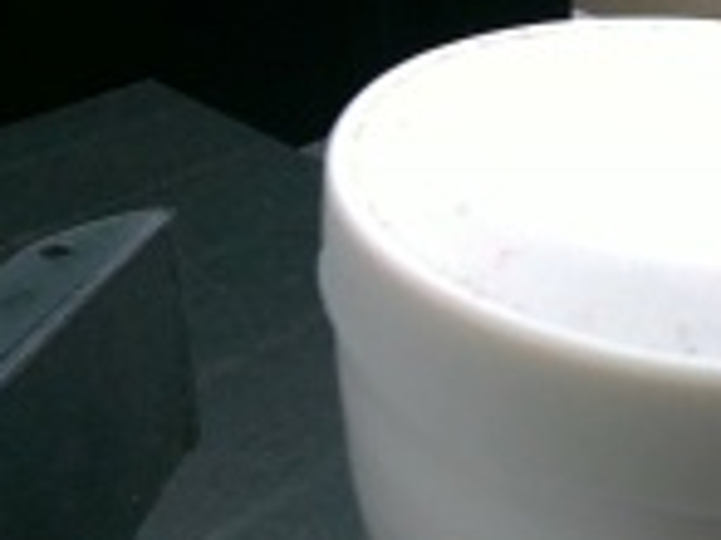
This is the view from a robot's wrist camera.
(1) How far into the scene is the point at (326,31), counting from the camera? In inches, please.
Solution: 56.2
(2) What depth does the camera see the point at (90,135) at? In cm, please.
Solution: 39.0
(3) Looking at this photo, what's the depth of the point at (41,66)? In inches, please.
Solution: 48.6
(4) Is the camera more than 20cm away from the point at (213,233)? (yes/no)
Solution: Yes
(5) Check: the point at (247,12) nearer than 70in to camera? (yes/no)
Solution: Yes
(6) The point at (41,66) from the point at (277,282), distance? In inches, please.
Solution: 39.6
